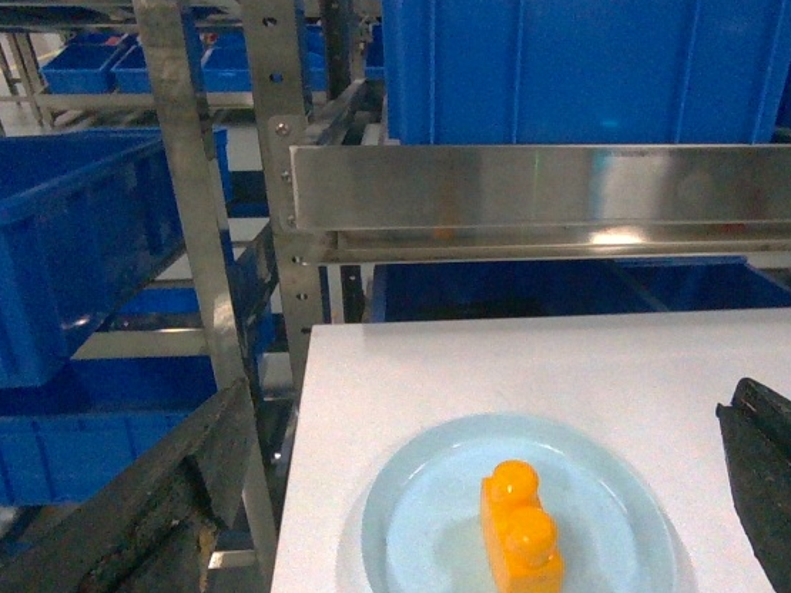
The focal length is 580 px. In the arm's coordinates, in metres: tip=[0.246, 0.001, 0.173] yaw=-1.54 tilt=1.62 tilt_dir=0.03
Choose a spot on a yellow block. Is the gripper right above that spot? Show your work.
Yellow block: at (520, 553)
Where the gripper would land: below the image
Offset right in the image ≈ 0.037 m
Offset up in the image ≈ 0.114 m
Image right, in the arm's axes = (cos(yaw), sin(yaw)) = (cos(-1.54), sin(-1.54)) = (0.031, -1.000)
Image up, in the arm's axes = (-sin(yaw), cos(yaw)) = (1.000, 0.031)
Move = offset right · image right + offset up · image up = 0.037 · (0.031, -1.000) + 0.114 · (1.000, 0.031) = (0.115, -0.033) m
Target = tip + move = (0.246, 0.001) + (0.115, -0.033) = (0.361, -0.032) m
Length of the move = √(0.115² + (-0.033)²) = 0.120 m
Lined up (within 0.02 m)? 0.120 ≥ 0.02, so no
